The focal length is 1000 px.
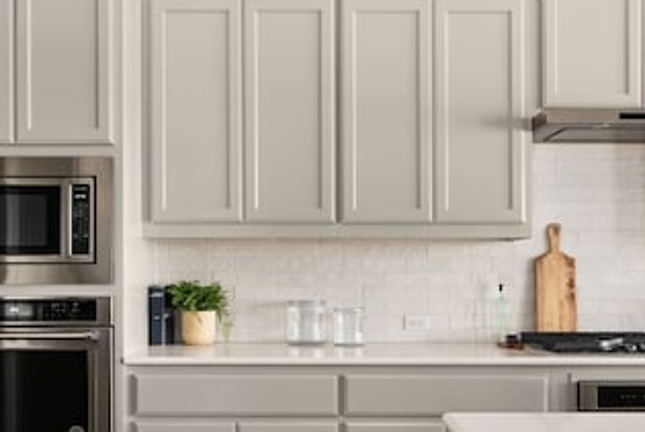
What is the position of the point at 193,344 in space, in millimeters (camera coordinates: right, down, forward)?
(-545, 545, 4188)

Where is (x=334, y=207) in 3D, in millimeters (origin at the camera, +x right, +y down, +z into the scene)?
(50, -32, 4103)

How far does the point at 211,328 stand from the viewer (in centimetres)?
423

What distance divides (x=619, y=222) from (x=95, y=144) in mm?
2332

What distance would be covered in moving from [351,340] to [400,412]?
552mm

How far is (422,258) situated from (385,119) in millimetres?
713

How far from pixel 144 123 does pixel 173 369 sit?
104 centimetres

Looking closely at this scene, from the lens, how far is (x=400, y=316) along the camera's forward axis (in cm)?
446

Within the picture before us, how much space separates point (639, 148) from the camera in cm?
450

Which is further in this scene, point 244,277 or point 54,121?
point 244,277

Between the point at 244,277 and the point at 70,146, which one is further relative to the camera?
the point at 244,277

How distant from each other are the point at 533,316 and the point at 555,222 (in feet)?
1.43

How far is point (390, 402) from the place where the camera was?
3.78m

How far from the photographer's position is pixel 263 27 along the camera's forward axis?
413 centimetres

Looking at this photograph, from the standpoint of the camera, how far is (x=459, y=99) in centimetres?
414

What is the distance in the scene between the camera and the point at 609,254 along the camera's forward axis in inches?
177

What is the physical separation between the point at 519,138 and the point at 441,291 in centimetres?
79

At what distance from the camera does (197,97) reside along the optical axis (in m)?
4.12

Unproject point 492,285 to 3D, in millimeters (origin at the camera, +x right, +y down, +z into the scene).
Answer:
(763, 314, 4471)

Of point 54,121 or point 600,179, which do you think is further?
point 600,179

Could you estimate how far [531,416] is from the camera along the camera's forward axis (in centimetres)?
227
